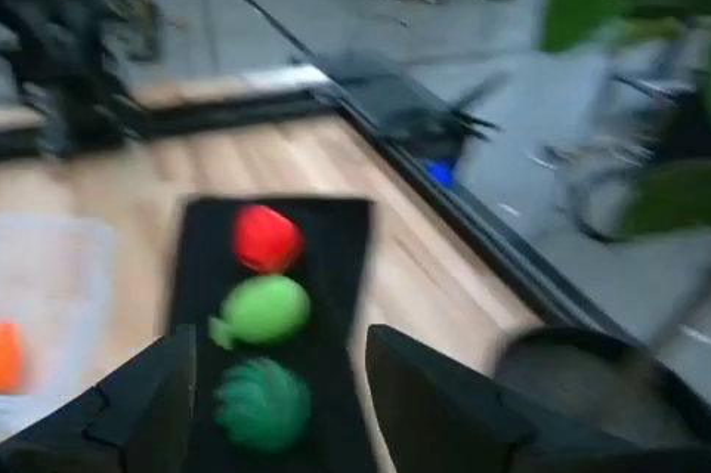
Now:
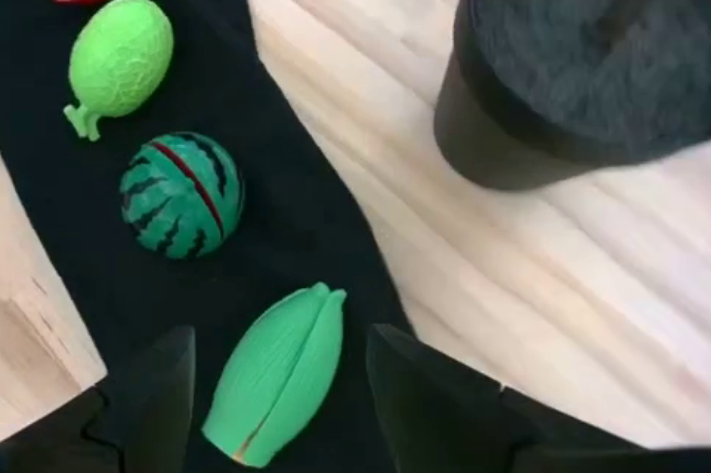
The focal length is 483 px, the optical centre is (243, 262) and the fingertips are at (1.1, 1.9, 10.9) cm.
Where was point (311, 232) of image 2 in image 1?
[331, 468]
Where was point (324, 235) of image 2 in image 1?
out of view
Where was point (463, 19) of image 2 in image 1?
[491, 366]
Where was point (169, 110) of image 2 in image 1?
[284, 354]
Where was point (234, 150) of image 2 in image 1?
[313, 395]
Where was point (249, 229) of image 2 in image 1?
[299, 452]
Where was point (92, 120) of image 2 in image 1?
[229, 336]
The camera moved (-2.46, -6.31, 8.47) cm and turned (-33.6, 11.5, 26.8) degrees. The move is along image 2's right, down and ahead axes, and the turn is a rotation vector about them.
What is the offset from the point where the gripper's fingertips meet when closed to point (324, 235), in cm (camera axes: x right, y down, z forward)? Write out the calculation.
Same point in image 1: out of view, so can't triangulate
Depth ≈ 26.0 cm
Right of the camera = (x - centre x) * depth / focal length = (324 - 243) * 26.0 / 483 = 4.4 cm
Down from the camera = (y - centre y) * depth / focal length = (235 - 262) * 26.0 / 483 = -1.5 cm
From the fingertips = (right, down, depth) - fingertips = (4.4, -1.5, 26.0) - (1.1, 1.9, 10.9) = (3.3, -3.4, 15.1) cm
Between the fingers? no
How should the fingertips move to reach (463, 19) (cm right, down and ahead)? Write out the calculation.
Same point in image 1: (491, 366)
Lens distortion: small
Without the rotation = (491, 366) rotated by (33.6, -11.5, -26.8) degrees = (352, -24)
Disparity in x = 352 - 463 = -111 px
Pixels from centre = 352 - 243 = 109 px
Depth = (focal length * move right - pixels from centre * move ahead) / disparity = (483 * (-2.46) - 109 * 8.47) / (-111) = (-1188.18 - 923.23) / (-111) = -2111.41 / (-111) = 19.0 cm
Right of the camera = (x - centre x) * depth / focal length = (463 - 243) * 19.0 / 483 = 8.7 cm
Down from the camera = (y - centre y) * depth / focal length = (19 - 262) * 19.0 / 483 = -9.6 cm
From the fingertips = (right, down, depth) - fingertips = (8.7, -9.6, 19.0) - (1.1, 1.9, 10.9) = (7.6, -11.5, 8.1) cm
Between the fingers? no
